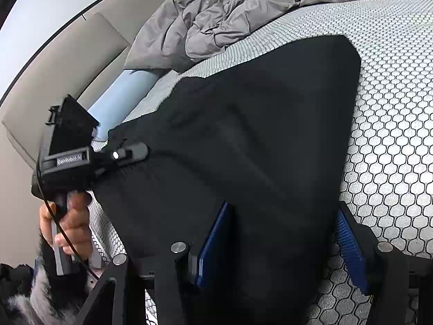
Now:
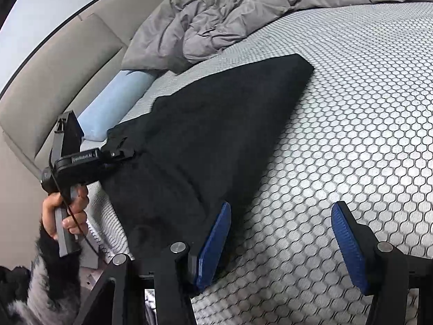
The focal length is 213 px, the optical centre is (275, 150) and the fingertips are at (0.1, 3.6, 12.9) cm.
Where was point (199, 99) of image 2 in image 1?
[208, 95]
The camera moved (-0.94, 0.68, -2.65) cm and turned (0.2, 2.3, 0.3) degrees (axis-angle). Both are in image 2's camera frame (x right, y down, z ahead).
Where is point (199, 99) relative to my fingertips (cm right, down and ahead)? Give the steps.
In image 1: (208, 95)
Lens distortion: small
Without the rotation = (208, 95) rotated by (-0.2, -2.3, -0.3) degrees = (198, 95)
Disparity in y = 95 - 99 = -4 px, too small to triangulate
Estimated depth ≈ 26.6 cm
Right of the camera ≈ -10.2 cm
Down from the camera ≈ -6.8 cm
Offset = (right, down, depth) - fingertips = (-10.2, -6.8, 26.6) - (0.1, 3.6, 12.9) = (-10.3, -10.4, 13.7) cm
If I closed now, would that point be between the fingertips? no
